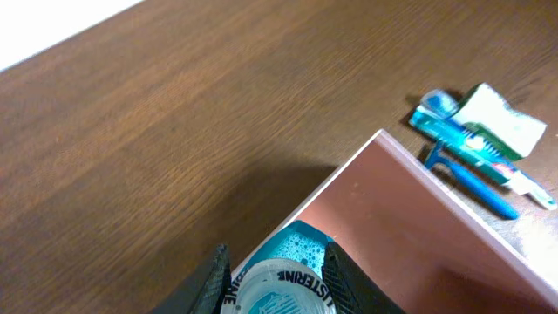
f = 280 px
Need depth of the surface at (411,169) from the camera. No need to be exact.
22 centimeters
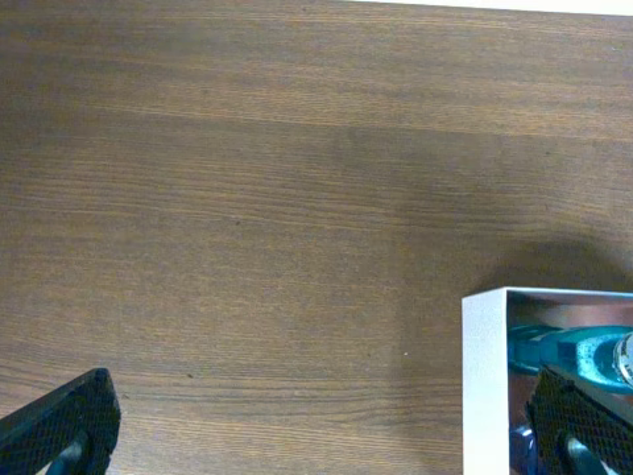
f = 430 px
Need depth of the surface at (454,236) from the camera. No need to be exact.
40 centimeters
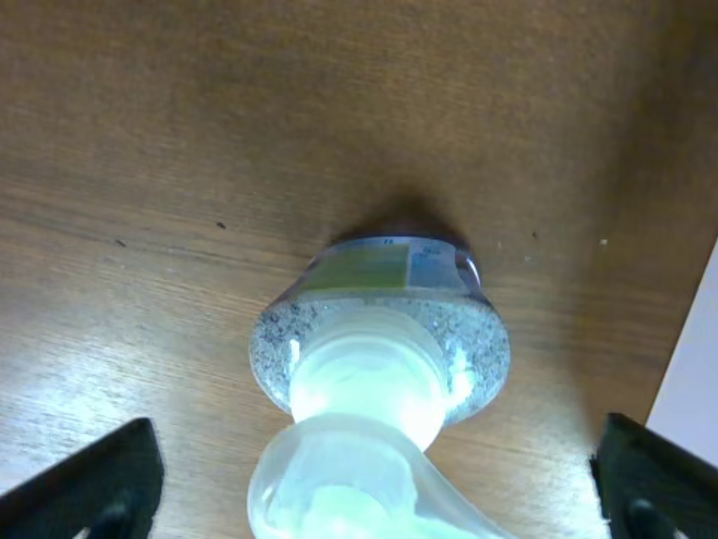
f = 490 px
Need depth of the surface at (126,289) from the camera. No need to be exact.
27 centimeters
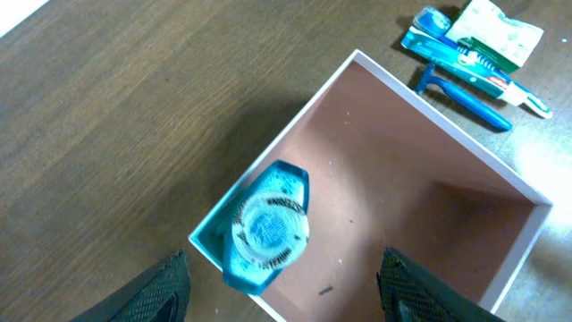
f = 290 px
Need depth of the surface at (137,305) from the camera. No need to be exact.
6 centimeters
